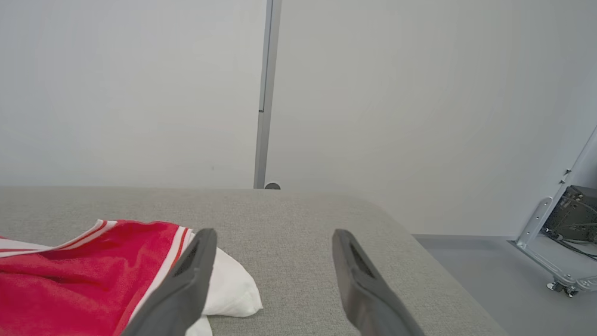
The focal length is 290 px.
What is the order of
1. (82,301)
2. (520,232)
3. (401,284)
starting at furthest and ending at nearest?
(520,232)
(401,284)
(82,301)

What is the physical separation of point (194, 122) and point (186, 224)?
13.36 inches

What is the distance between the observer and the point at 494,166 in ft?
2.748

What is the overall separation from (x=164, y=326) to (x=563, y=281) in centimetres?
121.3

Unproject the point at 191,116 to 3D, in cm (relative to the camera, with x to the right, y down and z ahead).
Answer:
(-23.1, -11.0, 62.2)

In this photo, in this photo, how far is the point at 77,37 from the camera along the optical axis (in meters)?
0.513

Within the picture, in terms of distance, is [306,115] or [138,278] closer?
[138,278]

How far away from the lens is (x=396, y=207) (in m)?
0.841

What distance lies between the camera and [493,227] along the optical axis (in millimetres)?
942

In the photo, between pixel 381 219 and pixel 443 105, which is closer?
pixel 381 219

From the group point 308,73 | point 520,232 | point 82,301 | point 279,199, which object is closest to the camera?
point 82,301

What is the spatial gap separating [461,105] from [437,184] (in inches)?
8.45

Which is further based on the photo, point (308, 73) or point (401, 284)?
point (308, 73)

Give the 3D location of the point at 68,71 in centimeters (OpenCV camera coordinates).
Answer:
(-44.7, -18.8, 53.2)

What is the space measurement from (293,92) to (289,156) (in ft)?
0.498

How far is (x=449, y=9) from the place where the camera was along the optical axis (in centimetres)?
64.0

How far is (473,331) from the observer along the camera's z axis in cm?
28.2

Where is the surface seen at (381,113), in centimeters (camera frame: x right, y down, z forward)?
(18.9, -12.5, 70.9)

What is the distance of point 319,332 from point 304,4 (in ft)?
1.849

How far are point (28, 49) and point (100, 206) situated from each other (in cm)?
39.6

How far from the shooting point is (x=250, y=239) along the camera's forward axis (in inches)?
13.48

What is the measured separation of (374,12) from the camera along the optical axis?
0.612 m

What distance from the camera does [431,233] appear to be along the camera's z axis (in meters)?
0.912
